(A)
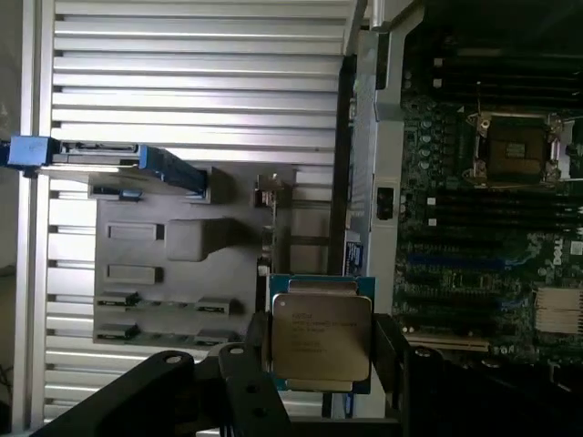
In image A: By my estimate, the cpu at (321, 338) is 142mm from the camera.
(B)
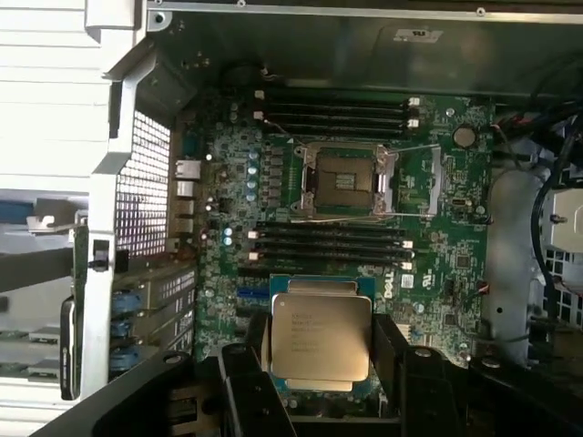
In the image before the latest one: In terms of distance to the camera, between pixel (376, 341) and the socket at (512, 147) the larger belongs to the socket at (512, 147).
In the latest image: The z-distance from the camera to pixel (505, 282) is 362mm.
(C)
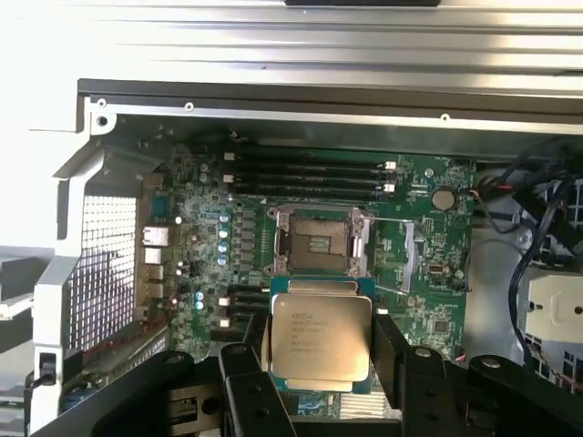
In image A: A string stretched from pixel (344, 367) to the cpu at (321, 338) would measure 15mm.
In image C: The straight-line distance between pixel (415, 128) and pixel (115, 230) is 232mm.
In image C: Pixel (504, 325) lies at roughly 351mm from the camera.
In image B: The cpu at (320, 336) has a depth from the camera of 141mm.
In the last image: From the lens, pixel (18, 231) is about 386mm away.
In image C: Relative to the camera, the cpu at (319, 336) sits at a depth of 142mm.
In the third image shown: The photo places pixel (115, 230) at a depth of 283mm.
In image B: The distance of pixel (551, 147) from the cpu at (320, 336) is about 336mm.
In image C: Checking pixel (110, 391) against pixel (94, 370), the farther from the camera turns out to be pixel (94, 370).
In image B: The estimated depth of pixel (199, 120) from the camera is 360mm.
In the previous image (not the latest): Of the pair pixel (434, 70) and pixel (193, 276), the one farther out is pixel (193, 276).
